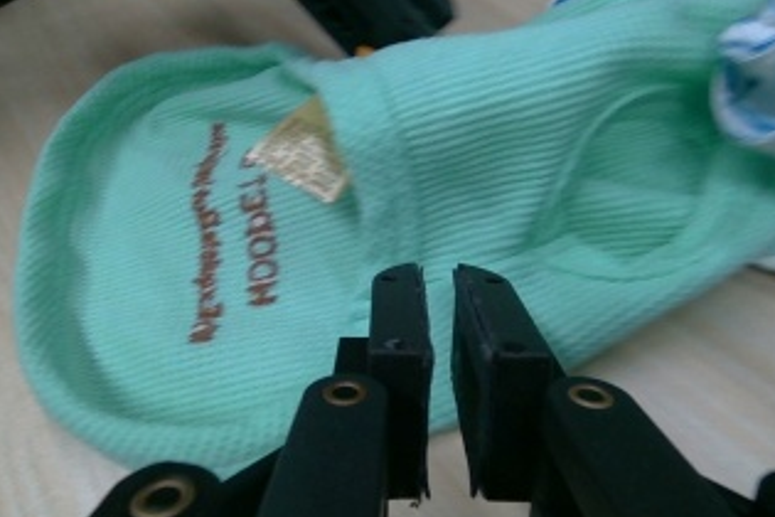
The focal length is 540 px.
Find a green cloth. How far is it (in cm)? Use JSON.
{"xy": [544, 166], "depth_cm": 11.4}
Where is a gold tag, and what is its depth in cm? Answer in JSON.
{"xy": [294, 151], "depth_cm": 13.5}
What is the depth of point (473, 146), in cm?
10.9
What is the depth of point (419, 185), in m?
0.110
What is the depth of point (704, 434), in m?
0.123
